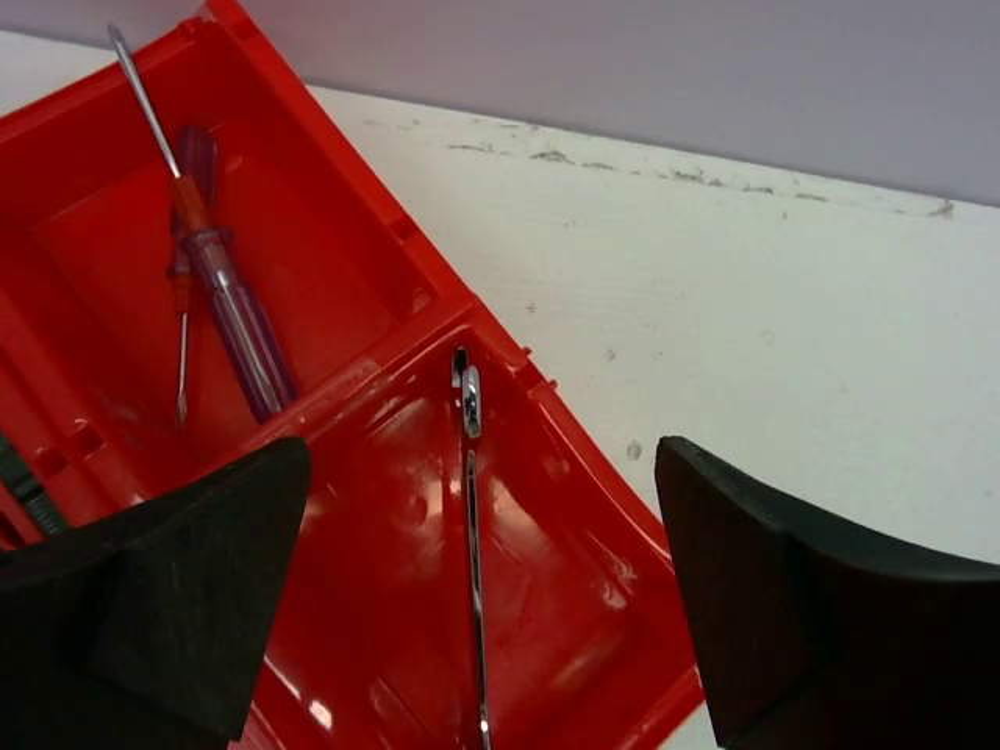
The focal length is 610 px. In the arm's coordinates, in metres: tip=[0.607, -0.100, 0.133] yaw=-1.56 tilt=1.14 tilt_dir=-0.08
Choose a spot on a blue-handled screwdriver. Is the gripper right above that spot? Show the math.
Blue-handled screwdriver: at (236, 313)
Spot straight below the gripper: (441, 485)
Offset right in the image: about -0.079 m
Offset up in the image: about 0.060 m
Image right, in the arm's axes = (cos(yaw), sin(yaw)) = (cos(-1.56), sin(-1.56)) = (0.011, -1.000)
Image up, in the arm's axes = (-sin(yaw), cos(yaw)) = (1.000, 0.011)
Move = offset right * image right + offset up * image up = -0.079 * (0.011, -1.000) + 0.060 * (1.000, 0.011) = (0.059, 0.080) m
Target = tip + move = (0.607, -0.100) + (0.059, 0.080) = (0.666, -0.020) m
Length of the move = sqrt(0.059^2 + 0.080^2) = 0.099 m
Lined up (within 0.02 m)? 0.099 >= 0.02, so no
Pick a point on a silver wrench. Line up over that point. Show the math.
Silver wrench: at (472, 547)
Spot straight below the gripper: (441, 485)
Offset right in the image: about 0.013 m
Offset up in the image: about -0.024 m
Image right, in the arm's axes = (cos(yaw), sin(yaw)) = (cos(-1.56), sin(-1.56)) = (0.011, -1.000)
Image up, in the arm's axes = (-sin(yaw), cos(yaw)) = (1.000, 0.011)
Move = offset right * image right + offset up * image up = 0.013 * (0.011, -1.000) + (-0.024) * (1.000, 0.011) = (-0.024, -0.013) m
Target = tip + move = (0.607, -0.100) + (-0.024, -0.013) = (0.583, -0.113) m
Length of the move = sqrt((-0.024)^2 + (-0.013)^2) = 0.027 m
Lined up to begin with (within 0.02 m)? 0.027 >= 0.02, so no
